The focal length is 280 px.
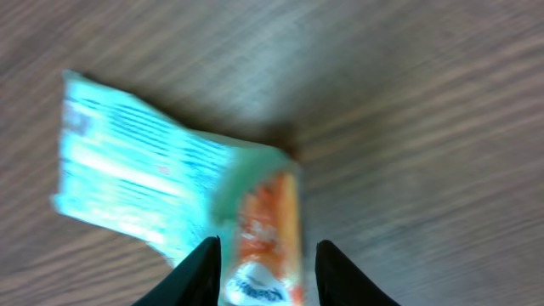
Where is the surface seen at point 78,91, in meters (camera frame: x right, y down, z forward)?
(-0.111, -0.035, 0.159)

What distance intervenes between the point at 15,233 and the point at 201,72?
173mm

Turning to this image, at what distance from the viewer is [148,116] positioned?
0.155 m

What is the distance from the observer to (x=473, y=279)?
157mm

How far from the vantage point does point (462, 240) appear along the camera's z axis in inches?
6.02

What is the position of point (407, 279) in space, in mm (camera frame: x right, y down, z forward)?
(82, 75, 162)

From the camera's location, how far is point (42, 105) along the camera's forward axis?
164mm

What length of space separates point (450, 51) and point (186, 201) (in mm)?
159

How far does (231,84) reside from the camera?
0.149m

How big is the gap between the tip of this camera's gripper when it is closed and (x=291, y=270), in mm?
38

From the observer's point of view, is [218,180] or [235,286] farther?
[218,180]

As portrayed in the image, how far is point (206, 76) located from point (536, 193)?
0.185 metres

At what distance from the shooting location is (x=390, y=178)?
0.150 metres

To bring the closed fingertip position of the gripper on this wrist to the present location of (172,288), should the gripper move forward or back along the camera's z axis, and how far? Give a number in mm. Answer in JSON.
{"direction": "back", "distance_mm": 34}

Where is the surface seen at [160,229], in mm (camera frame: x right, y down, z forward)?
(-67, 47, 167)

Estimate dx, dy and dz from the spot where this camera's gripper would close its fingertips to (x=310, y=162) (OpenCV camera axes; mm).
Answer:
(23, -29, 58)

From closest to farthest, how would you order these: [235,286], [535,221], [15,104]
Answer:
[235,286], [535,221], [15,104]

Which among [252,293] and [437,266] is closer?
[252,293]

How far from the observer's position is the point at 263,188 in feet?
0.433

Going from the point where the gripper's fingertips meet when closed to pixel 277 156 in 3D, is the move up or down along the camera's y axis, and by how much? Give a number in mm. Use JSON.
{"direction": "up", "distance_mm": 32}

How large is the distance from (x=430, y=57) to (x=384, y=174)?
6.3cm

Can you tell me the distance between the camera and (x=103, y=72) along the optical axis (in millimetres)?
156

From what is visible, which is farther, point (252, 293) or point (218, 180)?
point (218, 180)

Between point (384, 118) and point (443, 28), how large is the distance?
5.0 cm

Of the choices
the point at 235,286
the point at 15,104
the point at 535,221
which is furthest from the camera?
the point at 15,104

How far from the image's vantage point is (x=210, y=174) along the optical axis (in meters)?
0.151

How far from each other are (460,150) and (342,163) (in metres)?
0.060
